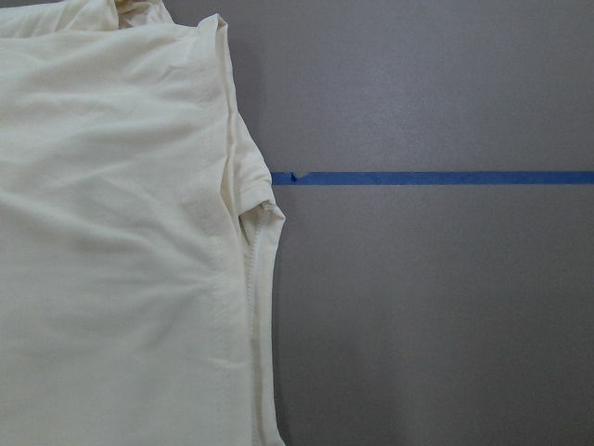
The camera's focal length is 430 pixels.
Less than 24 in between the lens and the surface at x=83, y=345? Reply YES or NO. YES
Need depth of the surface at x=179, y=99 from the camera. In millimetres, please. About 310 mm from the camera.
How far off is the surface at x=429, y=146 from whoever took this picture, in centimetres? Around 30.7 cm.
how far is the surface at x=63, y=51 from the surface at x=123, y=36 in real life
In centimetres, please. I get 4.8 cm.
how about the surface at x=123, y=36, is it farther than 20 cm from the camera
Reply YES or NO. YES
